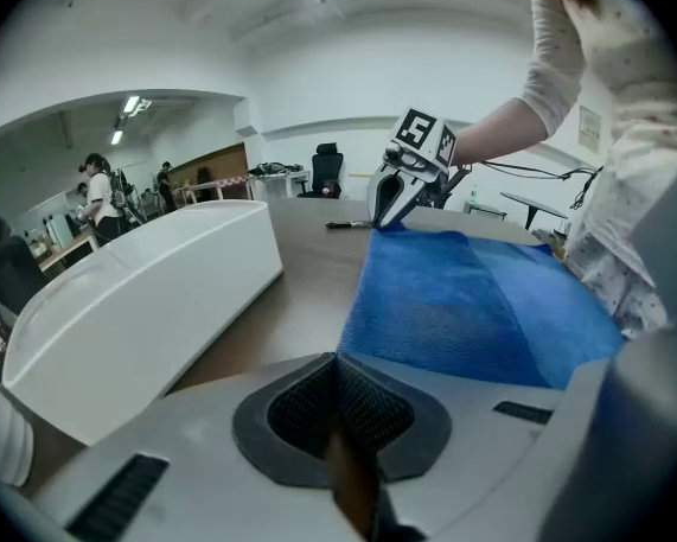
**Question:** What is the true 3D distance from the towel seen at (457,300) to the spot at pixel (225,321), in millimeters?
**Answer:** 216

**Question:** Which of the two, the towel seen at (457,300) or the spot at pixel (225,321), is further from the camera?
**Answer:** towel seen at (457,300)

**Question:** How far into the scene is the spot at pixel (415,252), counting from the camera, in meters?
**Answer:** 0.239

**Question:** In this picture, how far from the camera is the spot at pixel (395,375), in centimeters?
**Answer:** 7.8

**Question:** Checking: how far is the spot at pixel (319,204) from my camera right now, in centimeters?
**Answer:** 52.3

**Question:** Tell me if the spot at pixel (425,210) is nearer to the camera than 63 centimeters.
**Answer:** yes

